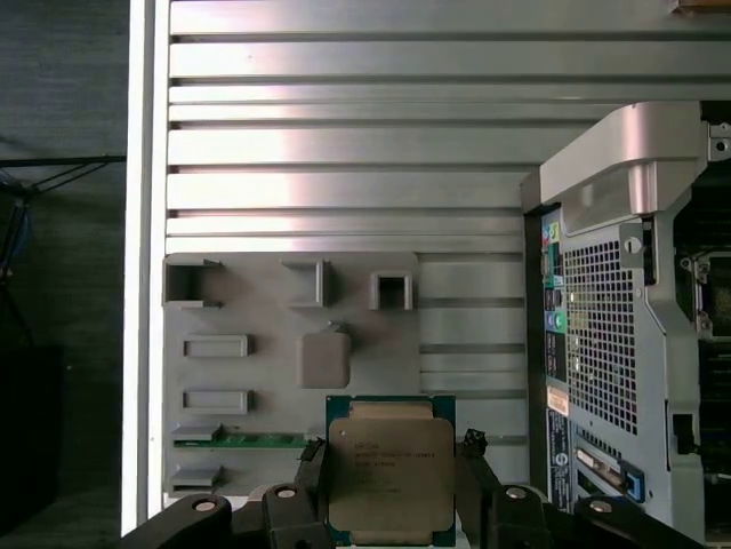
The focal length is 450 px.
The depth of the green memory stick @ (246, 439) is 15 inches.
Measured point to point, the cpu @ (391, 475) and pixel (450, 153) are 12 inches apart.
The extra depth of pixel (43, 110) over the cpu @ (391, 475) is 44 inches.
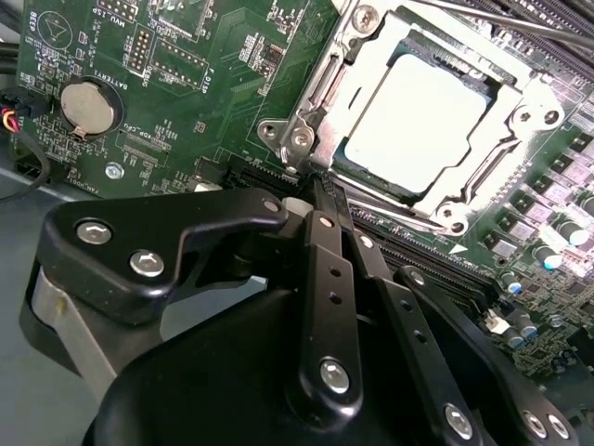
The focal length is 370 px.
The depth of the metal-framed socket @ (320, 88) is 5 inches.
Measured point to point, the cpu @ (418, 122) and pixel (147, 332) are 5 inches apart.
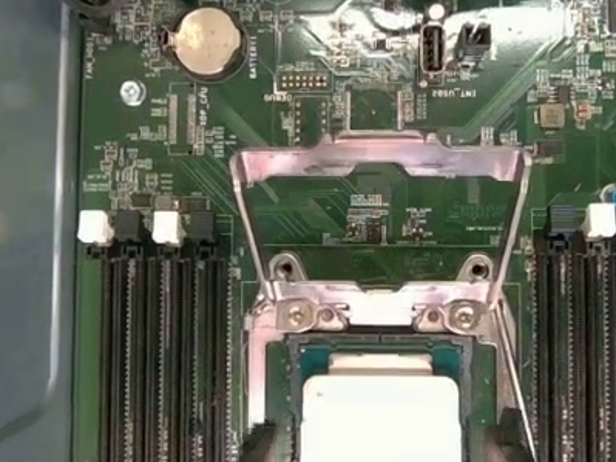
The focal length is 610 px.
The depth of the cpu @ (380, 453) is 7 inches.
Measured point to point, the black-framed socket @ (292, 393) and pixel (454, 159) are 3 inches apart.
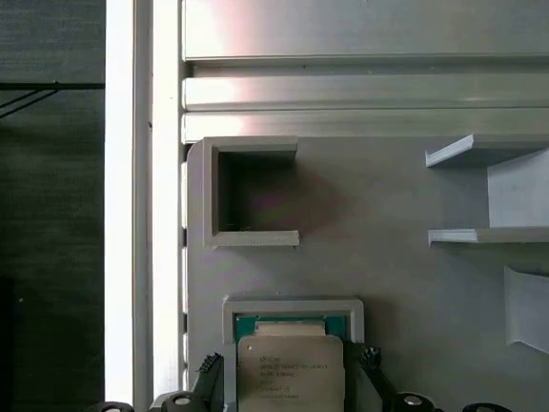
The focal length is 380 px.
The depth of pixel (291, 234) is 5 inches.
Measured point to point, the cpu @ (291, 381) and the grey fixture tray @ (390, 257) are 3 inches apart.
